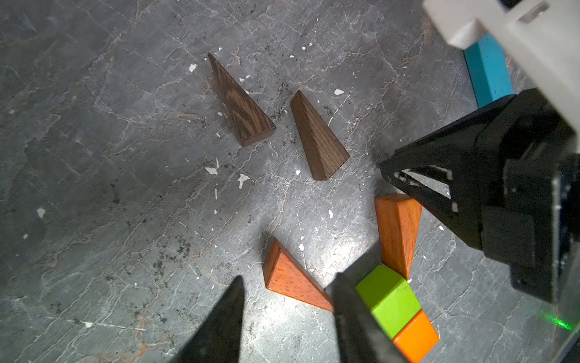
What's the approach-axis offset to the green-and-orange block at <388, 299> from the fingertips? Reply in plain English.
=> Still 1.3 in.
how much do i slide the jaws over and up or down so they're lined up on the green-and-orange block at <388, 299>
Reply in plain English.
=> The offset is 2.9 in right and 2.3 in down.
